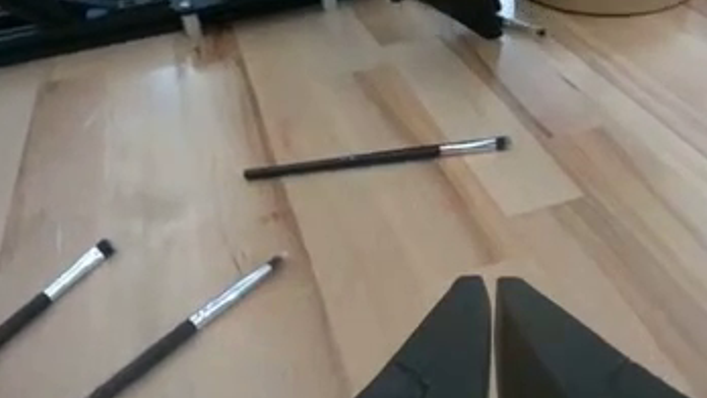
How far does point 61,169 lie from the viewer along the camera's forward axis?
387 millimetres

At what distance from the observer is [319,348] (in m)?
0.260

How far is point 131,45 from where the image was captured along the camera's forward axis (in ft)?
1.685

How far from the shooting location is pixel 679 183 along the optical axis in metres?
0.307

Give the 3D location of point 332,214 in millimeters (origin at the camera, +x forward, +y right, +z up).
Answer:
(324, -9, -7)

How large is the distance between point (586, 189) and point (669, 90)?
112 mm

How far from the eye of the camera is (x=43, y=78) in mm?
485

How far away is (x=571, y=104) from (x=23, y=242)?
0.975 ft

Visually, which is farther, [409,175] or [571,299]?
[409,175]

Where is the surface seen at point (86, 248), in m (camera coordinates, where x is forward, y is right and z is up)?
(0.328, -0.125, -0.023)

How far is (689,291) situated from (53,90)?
0.414m

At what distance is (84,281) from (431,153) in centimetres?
17.7

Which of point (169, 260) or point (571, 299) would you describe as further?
point (169, 260)

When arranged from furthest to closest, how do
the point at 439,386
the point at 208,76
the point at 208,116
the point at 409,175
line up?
the point at 208,76, the point at 208,116, the point at 409,175, the point at 439,386

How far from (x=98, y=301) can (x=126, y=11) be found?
288 millimetres

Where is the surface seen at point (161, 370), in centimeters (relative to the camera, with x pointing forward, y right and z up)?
(26.3, -7.2, -6.6)

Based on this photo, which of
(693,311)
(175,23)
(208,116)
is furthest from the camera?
(175,23)

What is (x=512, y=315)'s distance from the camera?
8.8 cm

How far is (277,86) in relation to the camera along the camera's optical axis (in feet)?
1.424

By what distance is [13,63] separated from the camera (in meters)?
0.509

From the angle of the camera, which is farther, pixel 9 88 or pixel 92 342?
pixel 9 88

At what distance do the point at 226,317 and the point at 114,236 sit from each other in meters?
0.087

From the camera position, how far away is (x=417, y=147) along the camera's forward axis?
0.353m
